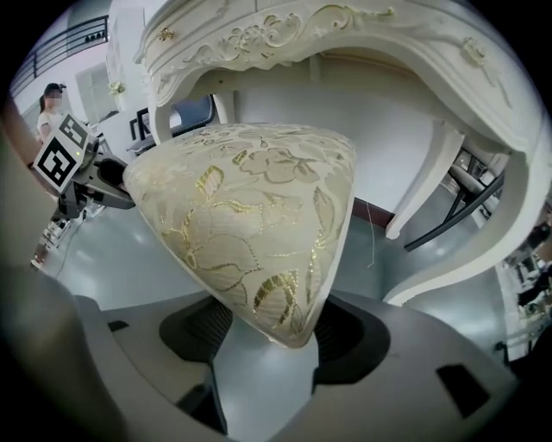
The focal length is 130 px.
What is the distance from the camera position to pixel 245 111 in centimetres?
58.1

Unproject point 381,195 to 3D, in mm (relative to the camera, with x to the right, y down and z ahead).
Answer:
(581, -155, 583)

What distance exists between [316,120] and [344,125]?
12.3cm

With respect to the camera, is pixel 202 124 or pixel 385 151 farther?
pixel 202 124

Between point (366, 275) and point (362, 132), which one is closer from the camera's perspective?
point (362, 132)

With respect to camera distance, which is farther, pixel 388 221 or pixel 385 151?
pixel 388 221

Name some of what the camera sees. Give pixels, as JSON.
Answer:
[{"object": "cushion", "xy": [251, 199]}]

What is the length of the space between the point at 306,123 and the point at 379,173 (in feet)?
1.372

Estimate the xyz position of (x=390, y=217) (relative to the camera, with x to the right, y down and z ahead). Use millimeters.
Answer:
(732, -39, 666)

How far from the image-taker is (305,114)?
479mm

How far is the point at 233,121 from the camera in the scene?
0.617m

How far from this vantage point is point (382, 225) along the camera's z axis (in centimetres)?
73.6

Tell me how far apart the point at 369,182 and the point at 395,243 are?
0.493m

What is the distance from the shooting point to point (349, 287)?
1.877 feet

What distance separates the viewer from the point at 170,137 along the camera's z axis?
0.419 m

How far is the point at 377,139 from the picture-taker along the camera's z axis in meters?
0.402

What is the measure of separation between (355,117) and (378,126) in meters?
0.097

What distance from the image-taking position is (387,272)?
591 millimetres
